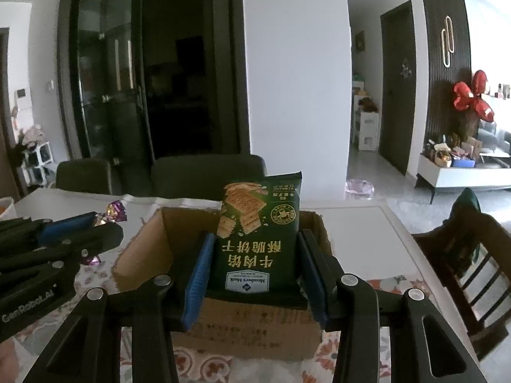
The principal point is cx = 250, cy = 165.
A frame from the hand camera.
Input: Suppose the camera sits at the origin with axes x right, y up, z backward. Where, in centimeters, is the green cracker packet?
Output: [0.0, -3.9, -10.6]
